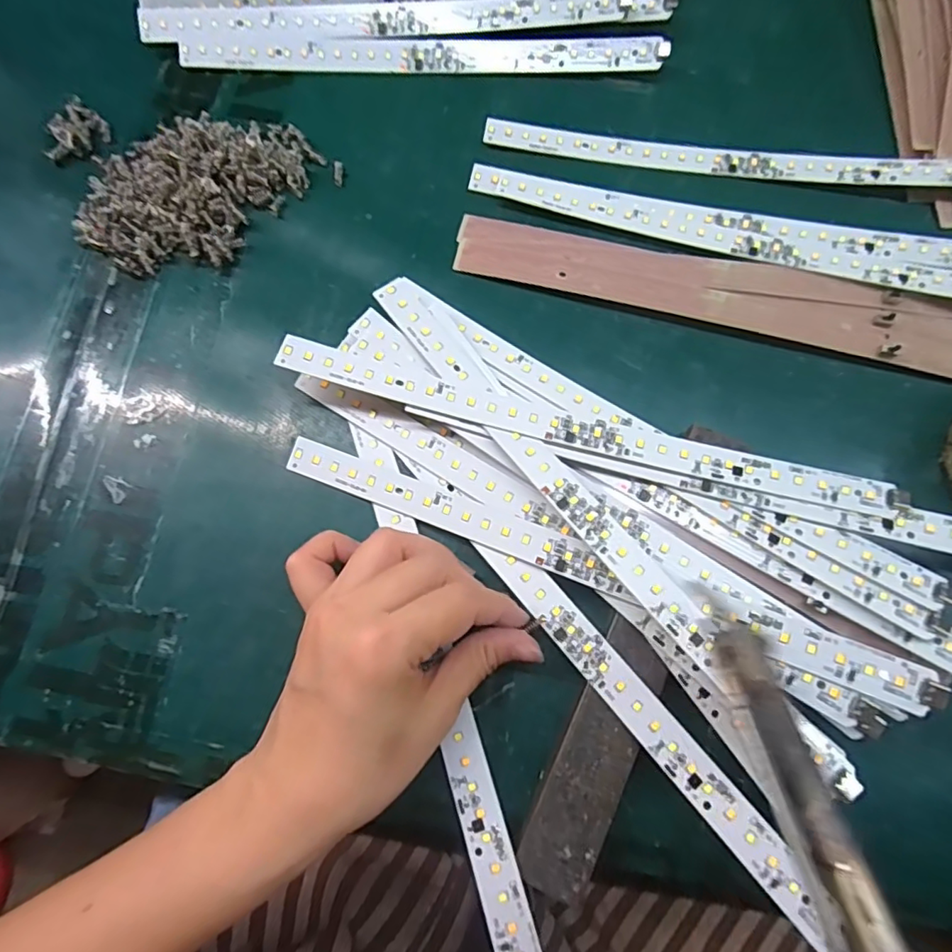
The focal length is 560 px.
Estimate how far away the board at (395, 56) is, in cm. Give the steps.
Endpoints: (179, 56), (670, 56)
Real size: about 28.9 cm
Apparent size = 670 - 179 = 491 px
Distance from the camera = focal length * real size / apparent size = 560 * 28.9 / 491 = 33.0 cm
